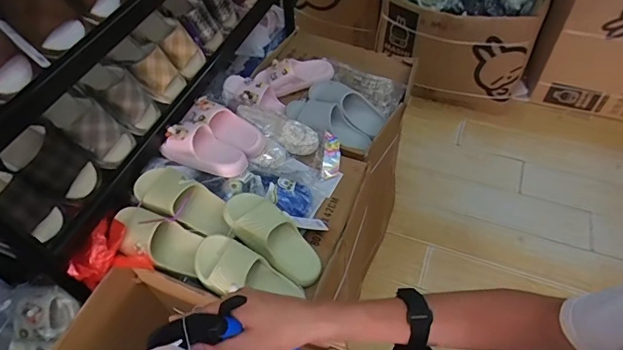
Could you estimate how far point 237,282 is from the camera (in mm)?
761

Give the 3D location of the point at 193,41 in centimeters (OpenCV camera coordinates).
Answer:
(-29.8, -33.6, 107.0)

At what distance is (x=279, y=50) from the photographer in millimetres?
1377

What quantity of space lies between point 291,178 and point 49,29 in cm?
56.6

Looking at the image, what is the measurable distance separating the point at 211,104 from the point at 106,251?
40.6cm

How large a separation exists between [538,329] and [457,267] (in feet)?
4.248

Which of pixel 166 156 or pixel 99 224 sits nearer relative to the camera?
pixel 99 224

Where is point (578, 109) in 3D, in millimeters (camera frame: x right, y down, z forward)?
(1277, -315, 2036)

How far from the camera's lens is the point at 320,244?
916mm

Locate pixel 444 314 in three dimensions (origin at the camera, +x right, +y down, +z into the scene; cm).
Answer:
(14.3, 15.0, 45.6)

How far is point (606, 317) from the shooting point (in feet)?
1.193

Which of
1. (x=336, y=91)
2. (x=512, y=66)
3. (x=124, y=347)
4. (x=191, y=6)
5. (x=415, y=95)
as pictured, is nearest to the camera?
(x=124, y=347)

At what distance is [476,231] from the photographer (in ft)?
5.744

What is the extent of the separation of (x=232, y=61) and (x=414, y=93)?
1145mm

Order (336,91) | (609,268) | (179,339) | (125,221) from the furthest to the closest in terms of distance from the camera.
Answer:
1. (609,268)
2. (336,91)
3. (125,221)
4. (179,339)

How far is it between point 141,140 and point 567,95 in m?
1.935

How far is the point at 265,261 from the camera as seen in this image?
0.818 meters

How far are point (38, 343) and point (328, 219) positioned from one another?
0.662 m

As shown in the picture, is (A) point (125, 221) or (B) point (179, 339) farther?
(A) point (125, 221)

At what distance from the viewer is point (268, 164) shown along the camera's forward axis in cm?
103.7

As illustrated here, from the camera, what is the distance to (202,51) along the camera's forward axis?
110.1 cm

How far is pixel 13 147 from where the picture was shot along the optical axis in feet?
2.496

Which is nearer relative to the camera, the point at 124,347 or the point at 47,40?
the point at 47,40
